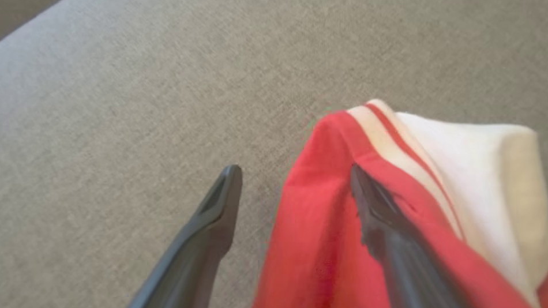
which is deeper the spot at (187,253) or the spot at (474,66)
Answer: the spot at (474,66)
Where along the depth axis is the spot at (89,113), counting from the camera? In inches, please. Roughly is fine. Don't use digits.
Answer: six inches
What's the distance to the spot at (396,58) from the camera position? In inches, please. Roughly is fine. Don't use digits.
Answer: five inches
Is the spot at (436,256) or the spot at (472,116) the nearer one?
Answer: the spot at (436,256)
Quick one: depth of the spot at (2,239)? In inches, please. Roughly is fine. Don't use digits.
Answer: five inches
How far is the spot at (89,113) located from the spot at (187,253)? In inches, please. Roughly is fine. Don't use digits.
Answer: four inches
